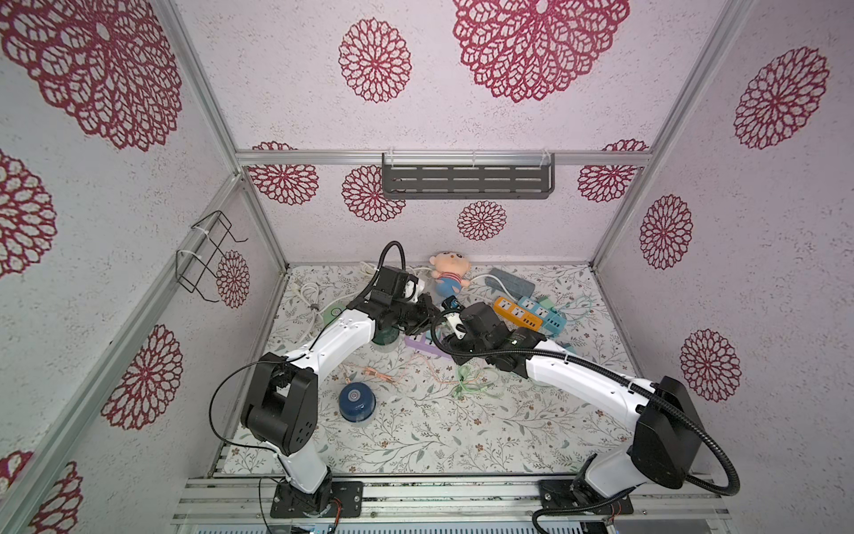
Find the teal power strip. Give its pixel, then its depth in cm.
(554, 321), 104.2 cm
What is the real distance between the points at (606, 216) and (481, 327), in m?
0.787
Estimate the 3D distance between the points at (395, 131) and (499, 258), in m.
0.603
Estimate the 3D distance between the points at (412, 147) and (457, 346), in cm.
58.2
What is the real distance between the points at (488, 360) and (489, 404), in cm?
34.0
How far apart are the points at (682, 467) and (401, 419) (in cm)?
60.8
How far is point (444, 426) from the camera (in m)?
0.865
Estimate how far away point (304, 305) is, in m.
1.119
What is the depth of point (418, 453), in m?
0.821
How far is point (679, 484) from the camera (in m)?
0.441
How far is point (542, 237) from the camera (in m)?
1.202
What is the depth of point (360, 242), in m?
1.212
